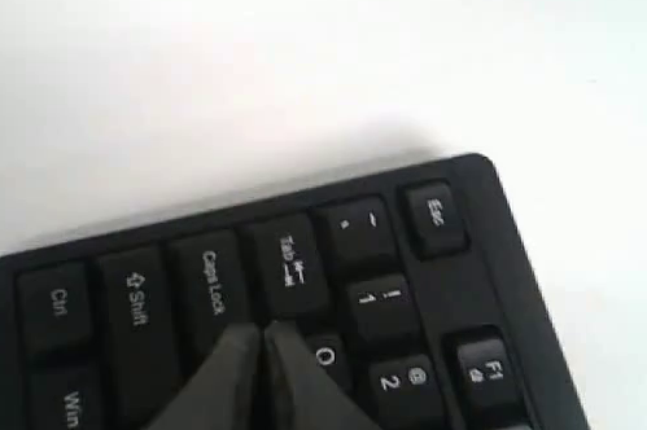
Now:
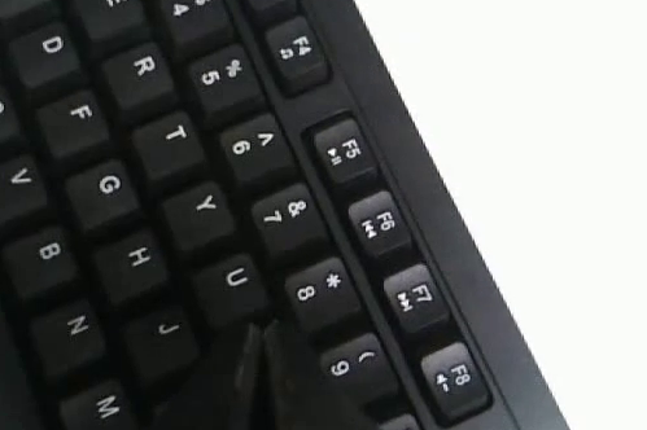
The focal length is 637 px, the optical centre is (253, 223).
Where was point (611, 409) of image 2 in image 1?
out of view
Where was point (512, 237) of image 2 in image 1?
out of view
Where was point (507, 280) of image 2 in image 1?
out of view
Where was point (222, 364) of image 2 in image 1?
on the gripper
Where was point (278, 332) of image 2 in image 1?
on the gripper
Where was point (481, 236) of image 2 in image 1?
out of view
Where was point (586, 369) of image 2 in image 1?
out of view
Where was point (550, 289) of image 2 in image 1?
out of view
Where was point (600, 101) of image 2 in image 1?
out of view
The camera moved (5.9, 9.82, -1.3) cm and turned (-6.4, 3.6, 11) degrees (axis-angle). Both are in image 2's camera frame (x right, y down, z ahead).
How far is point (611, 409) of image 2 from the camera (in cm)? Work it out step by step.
Same point in image 1: out of view, so can't triangulate
Depth ≈ 15.5 cm
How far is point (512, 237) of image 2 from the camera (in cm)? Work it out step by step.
Same point in image 1: out of view, so can't triangulate
Depth ≈ 16.3 cm
